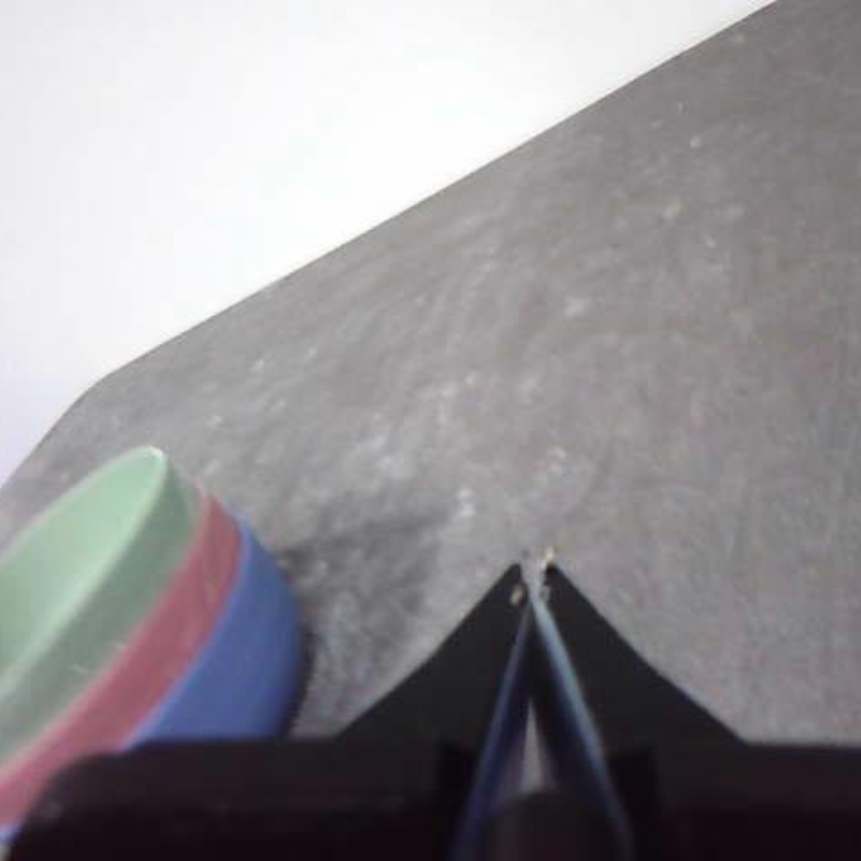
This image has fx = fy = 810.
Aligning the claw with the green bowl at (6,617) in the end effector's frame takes 0.232 m to the left and 0.136 m down.
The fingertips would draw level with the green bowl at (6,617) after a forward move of 0.190 m.
